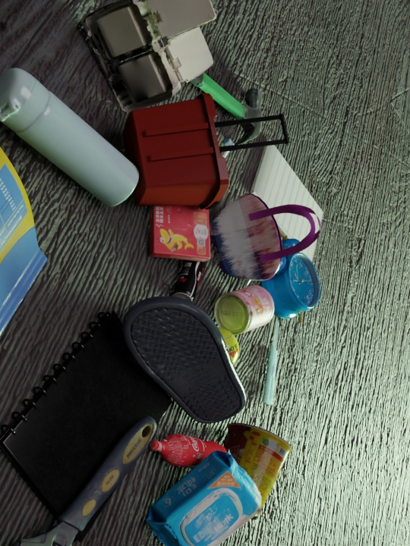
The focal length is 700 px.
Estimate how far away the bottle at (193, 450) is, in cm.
94.4
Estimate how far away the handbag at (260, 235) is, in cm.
108.3
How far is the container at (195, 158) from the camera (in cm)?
96.6
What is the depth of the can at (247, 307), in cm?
108.7
